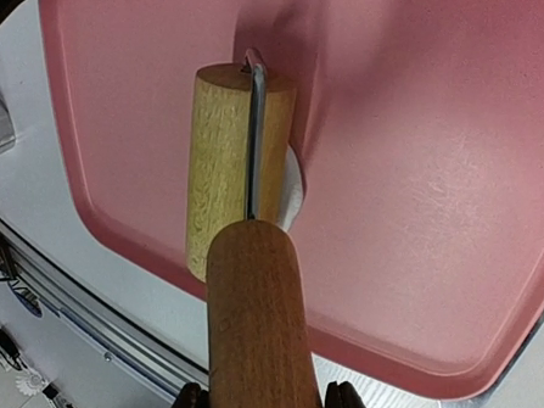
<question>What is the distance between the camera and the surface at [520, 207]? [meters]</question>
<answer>About 0.154 meters.</answer>
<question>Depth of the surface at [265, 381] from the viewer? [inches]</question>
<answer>About 3.3 inches.</answer>
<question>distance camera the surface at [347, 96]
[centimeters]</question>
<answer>About 16.8 centimeters.</answer>
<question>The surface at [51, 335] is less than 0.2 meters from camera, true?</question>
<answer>No.</answer>
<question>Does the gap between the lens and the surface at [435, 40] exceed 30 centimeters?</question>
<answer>No.</answer>
